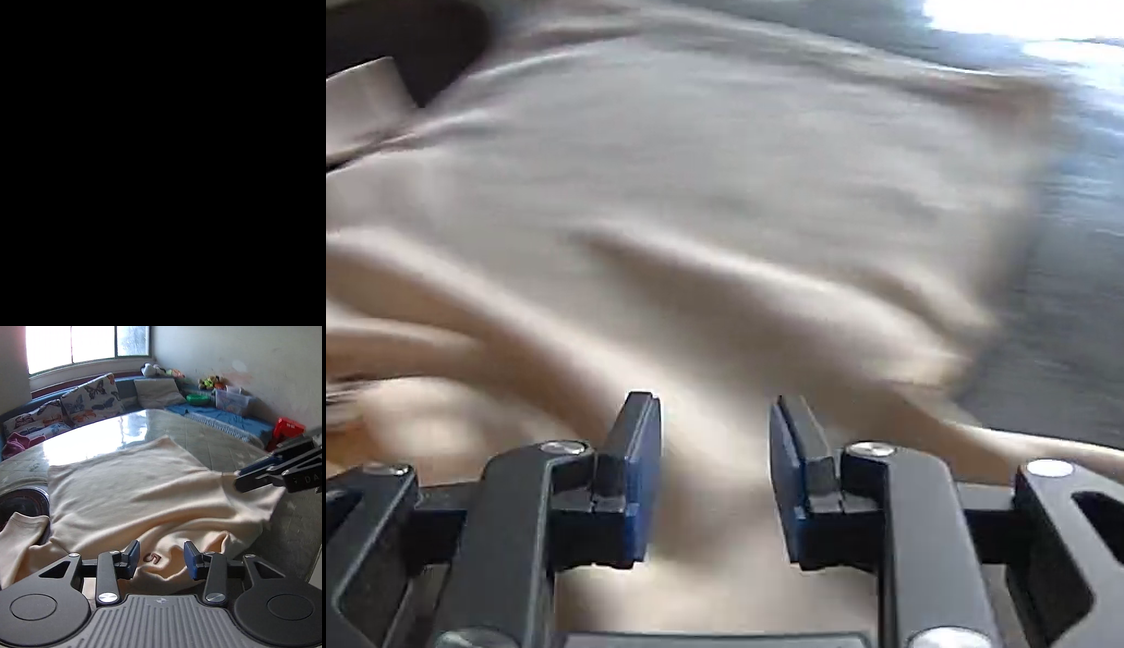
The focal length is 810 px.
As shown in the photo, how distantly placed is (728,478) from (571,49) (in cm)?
27.5

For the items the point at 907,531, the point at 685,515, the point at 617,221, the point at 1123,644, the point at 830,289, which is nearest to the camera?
the point at 1123,644

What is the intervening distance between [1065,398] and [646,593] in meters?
0.145

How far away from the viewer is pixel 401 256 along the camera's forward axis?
30.7 cm

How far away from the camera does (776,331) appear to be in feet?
0.882

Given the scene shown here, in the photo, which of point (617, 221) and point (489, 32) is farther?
point (489, 32)

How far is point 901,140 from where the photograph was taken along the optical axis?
13.18 inches

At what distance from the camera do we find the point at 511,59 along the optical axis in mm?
411

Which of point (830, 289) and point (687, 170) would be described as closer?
point (830, 289)

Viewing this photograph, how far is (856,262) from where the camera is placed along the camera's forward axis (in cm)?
28.8

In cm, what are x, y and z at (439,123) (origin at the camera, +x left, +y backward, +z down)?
(14.2, -37.6, -9.7)

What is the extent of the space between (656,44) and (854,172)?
5.81 inches

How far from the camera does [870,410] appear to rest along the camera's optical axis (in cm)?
24.2

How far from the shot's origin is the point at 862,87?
1.198 ft

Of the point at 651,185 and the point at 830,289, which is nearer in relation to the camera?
the point at 830,289

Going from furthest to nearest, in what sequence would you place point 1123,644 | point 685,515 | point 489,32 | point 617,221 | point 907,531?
1. point 489,32
2. point 617,221
3. point 685,515
4. point 907,531
5. point 1123,644

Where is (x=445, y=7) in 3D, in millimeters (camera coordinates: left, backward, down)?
(187, -486, -206)

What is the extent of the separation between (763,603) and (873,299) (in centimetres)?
11.5

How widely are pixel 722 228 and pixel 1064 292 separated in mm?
131

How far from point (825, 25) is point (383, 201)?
249 mm

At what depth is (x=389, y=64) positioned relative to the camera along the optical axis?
1.459ft

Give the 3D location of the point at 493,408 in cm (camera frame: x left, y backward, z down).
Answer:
(7.4, -25.2, 2.8)

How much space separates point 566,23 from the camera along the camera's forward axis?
426mm
